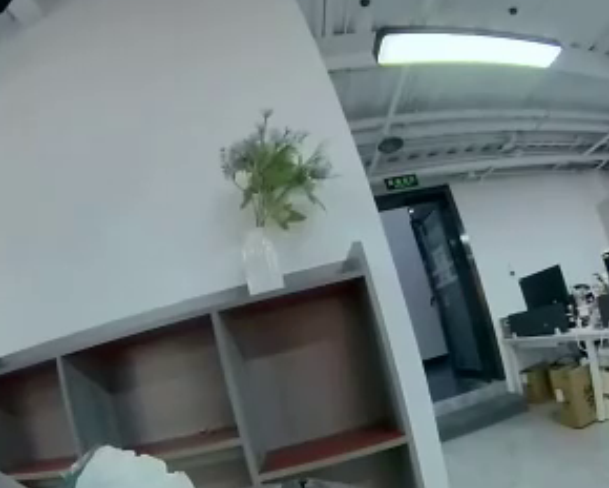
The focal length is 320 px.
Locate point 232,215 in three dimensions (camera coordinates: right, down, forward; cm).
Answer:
(-15.6, -6.4, 69.2)

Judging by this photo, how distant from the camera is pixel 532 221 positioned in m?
3.607

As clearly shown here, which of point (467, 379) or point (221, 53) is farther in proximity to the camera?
point (467, 379)

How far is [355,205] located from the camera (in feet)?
2.295

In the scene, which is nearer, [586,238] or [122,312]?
[122,312]

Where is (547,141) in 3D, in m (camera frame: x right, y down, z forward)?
(2.870, -1.382, 3.359)

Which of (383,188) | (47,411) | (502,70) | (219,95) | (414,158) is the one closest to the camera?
(47,411)

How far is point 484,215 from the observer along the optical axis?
12.053 feet

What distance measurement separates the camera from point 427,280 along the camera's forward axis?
395.7 centimetres

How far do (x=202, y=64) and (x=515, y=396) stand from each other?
3914 mm

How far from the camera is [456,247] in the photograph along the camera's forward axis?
3702 mm

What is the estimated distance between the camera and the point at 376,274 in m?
0.648

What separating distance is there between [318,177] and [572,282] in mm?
4355

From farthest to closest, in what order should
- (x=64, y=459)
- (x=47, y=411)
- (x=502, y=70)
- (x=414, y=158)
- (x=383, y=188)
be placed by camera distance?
(x=414, y=158)
(x=383, y=188)
(x=502, y=70)
(x=47, y=411)
(x=64, y=459)

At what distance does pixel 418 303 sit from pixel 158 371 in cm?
375.2

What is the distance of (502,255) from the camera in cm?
349.9

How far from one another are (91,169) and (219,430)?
2.317 feet

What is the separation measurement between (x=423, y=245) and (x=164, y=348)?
399.9 cm

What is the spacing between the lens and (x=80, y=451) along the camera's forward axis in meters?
0.402

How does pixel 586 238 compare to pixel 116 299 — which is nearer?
pixel 116 299

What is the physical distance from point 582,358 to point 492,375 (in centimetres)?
112.8

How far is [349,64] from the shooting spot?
188.7 centimetres

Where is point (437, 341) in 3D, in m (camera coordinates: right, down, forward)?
(1.709, 1.181, 3.695)
